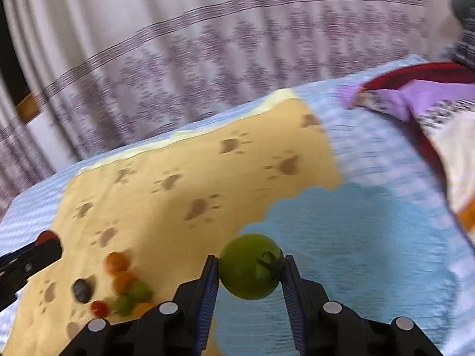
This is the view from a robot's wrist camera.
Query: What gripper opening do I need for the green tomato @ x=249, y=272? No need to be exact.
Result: I'd estimate 3 cm.
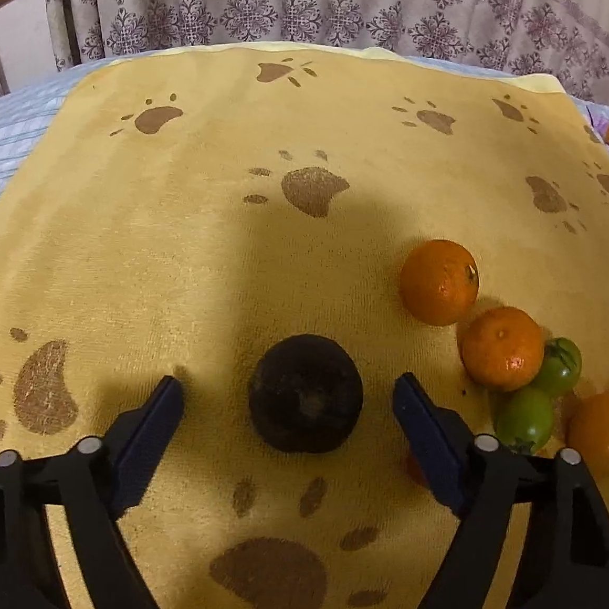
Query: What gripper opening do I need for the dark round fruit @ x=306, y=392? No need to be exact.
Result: I'd estimate 4 cm.
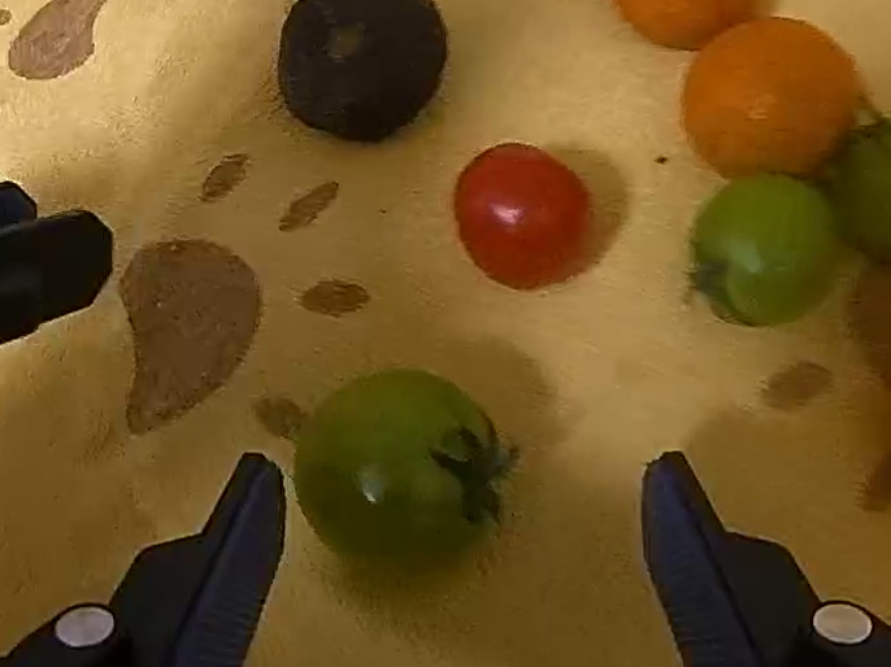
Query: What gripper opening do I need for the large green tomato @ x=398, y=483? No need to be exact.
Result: I'd estimate 3 cm.
